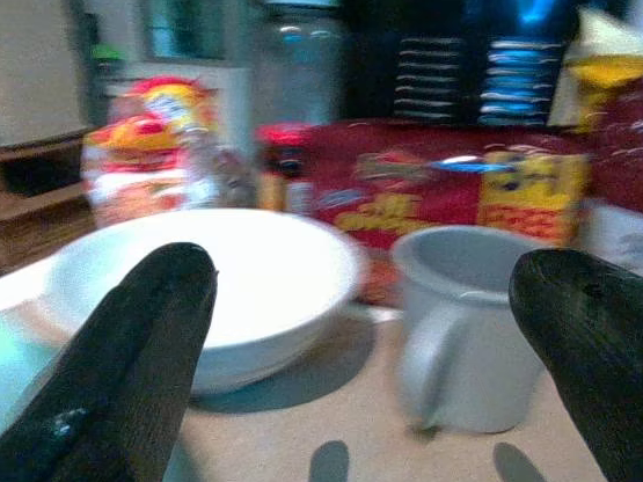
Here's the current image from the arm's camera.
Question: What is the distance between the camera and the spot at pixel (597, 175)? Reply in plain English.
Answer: I'd say 25.5 cm.

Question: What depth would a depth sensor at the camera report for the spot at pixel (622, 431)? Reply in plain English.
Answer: 6.9 cm from the camera.

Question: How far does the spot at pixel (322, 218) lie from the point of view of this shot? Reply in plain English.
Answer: 32.6 cm or so.

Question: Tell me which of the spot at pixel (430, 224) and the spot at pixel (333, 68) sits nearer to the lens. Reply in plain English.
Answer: The spot at pixel (430, 224), by the look of it.

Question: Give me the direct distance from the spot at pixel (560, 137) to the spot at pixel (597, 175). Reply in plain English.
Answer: Roughly 3.4 cm in a straight line.

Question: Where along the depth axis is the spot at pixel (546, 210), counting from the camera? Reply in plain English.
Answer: Looks like 26.8 cm.

